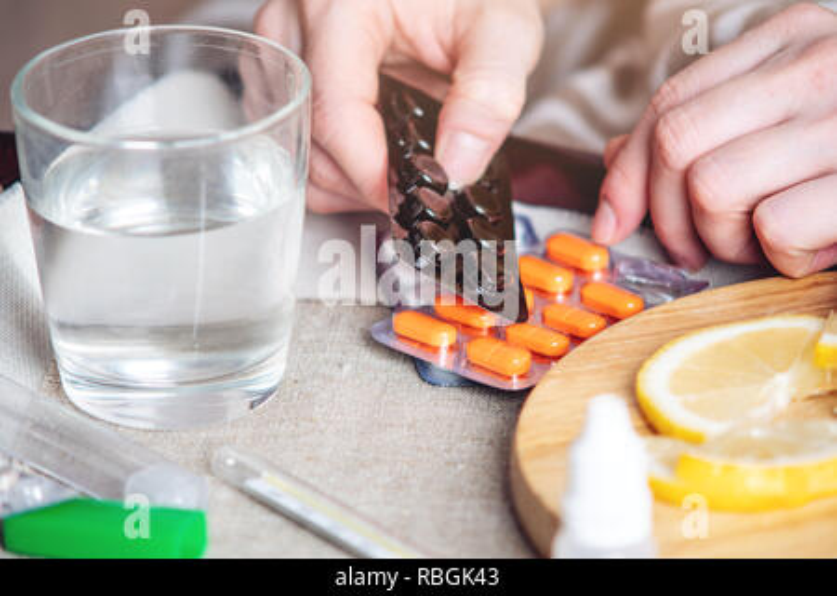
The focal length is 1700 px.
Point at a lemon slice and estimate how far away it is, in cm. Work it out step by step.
Location: (731, 375)
Edge pixels: (640, 405), (813, 349)
Size in pixels = sqrt((813 - 640)^2 + (405 - 349)^2) = 182 px
Real size: about 4.7 cm
Distance from the camera = focal length * real size / size in pixels = 1700 * 4.7 / 182 = 43.9 cm
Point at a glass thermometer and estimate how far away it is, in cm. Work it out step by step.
Location: (307, 507)
Edge pixels: (212, 457), (423, 557)
Size in pixels = sqrt((423 - 212)^2 + (557 - 457)^2) = 233 px
Real size: about 5.6 cm
Distance from the camera = focal length * real size / size in pixels = 1700 * 5.6 / 233 = 40.9 cm
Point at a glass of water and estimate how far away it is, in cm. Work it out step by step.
Location: (168, 216)
Edge pixels: (160, 27), (175, 425)
Size in pixels = sqrt((175 - 160)^2 + (425 - 27)^2) = 398 px
Real size: about 10.1 cm
Distance from the camera = focal length * real size / size in pixels = 1700 * 10.1 / 398 = 43.1 cm
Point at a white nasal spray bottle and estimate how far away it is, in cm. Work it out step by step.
Location: (607, 490)
Edge pixels: (603, 557), (611, 395)
Size in pixels = sqrt((611 - 603)^2 + (557 - 395)^2) = 162 px
Real size: about 3.5 cm
Distance from the camera = focal length * real size / size in pixels = 1700 * 3.5 / 162 = 36.7 cm
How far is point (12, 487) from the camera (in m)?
0.405
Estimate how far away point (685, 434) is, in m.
0.416
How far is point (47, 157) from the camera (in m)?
0.418
